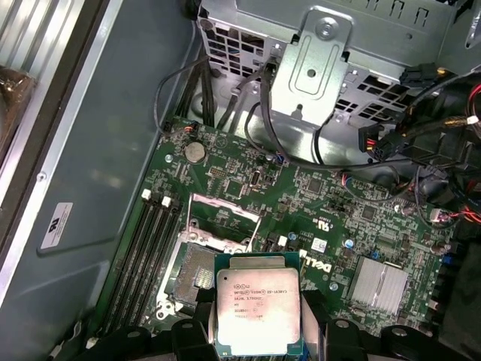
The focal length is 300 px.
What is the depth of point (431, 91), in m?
0.212
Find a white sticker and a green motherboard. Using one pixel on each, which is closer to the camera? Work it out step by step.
White sticker: pixel (57, 223), depth ≈ 18.5 cm
Green motherboard: pixel (338, 232), depth ≈ 29.0 cm
Comparison: 18.5 < 29.0
Answer: white sticker
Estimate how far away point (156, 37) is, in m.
0.223
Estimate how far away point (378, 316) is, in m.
0.283
